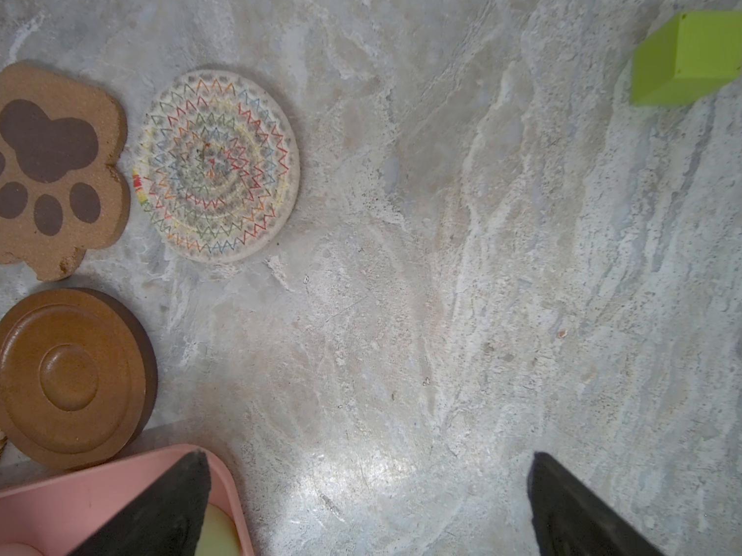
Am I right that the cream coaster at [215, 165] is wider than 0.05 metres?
Yes
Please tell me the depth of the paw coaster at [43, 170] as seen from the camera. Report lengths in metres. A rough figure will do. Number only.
0.22
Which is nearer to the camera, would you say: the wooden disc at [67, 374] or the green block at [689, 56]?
green block
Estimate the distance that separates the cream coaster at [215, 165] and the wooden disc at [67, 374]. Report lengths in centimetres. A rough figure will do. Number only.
17
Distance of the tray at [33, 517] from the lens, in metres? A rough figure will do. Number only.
0.23
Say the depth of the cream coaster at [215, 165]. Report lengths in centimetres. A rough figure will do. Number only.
21
